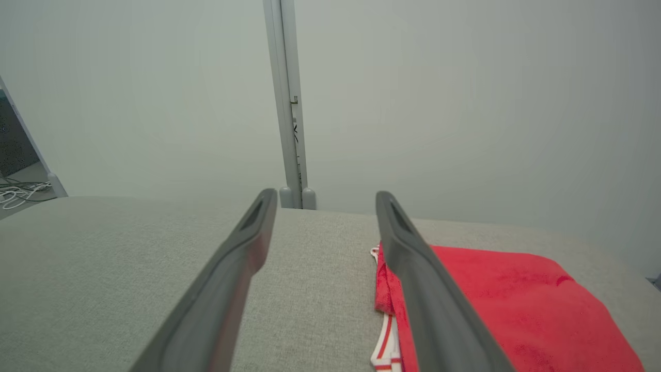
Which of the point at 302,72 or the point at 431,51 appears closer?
the point at 431,51

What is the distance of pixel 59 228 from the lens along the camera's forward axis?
0.402 metres

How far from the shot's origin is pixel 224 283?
0.066 m

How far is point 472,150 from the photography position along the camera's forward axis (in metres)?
0.595

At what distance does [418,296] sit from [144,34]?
2.775 ft

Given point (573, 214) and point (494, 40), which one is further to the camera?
point (573, 214)

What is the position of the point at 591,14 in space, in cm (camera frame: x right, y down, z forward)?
(47.9, -31.0, 43.0)

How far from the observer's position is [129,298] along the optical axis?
0.884 ft

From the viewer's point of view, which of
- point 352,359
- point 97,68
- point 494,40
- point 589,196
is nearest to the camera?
point 352,359

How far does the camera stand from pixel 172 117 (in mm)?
717

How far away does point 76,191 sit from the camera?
968 millimetres

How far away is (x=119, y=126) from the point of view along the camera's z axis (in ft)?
2.531

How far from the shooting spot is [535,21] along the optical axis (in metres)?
0.456

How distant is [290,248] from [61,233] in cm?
38.8

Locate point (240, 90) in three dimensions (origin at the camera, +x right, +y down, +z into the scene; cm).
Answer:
(-22.6, -23.8, 64.1)

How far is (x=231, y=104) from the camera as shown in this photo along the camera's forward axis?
66.5 cm

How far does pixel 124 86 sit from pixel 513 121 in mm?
1011

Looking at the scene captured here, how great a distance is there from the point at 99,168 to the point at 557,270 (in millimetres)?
1247

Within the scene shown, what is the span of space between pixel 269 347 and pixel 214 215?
0.270 meters

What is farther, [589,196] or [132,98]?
[132,98]

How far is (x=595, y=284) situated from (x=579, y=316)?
10.8 cm

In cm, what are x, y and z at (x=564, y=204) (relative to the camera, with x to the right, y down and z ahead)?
(58.3, 5.3, 61.0)

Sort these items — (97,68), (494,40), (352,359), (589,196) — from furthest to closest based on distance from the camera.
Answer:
(97,68)
(589,196)
(494,40)
(352,359)
